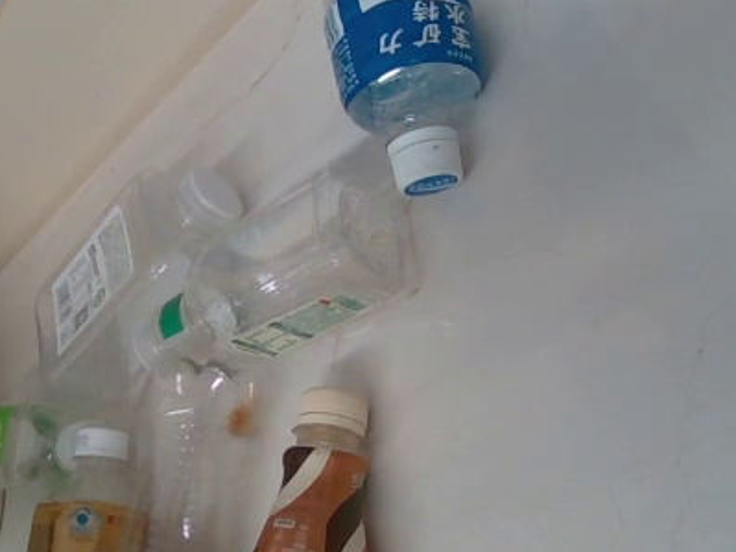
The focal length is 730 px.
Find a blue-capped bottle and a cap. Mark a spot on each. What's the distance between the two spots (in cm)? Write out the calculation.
Blue-capped bottle: pixel (399, 24), depth ≈ 30.2 cm
Cap: pixel (425, 156), depth ≈ 31.2 cm
Difference across the image ≈ 5.3 cm
Depth difference = 31.2 - 30.2 = 1.0 cm
Distance = √(difference across the image² + depth difference²) = √(5.3² + 1.0²) = 5.4 cm
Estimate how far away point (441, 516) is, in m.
0.297
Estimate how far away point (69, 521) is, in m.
0.386
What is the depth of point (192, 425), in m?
0.424
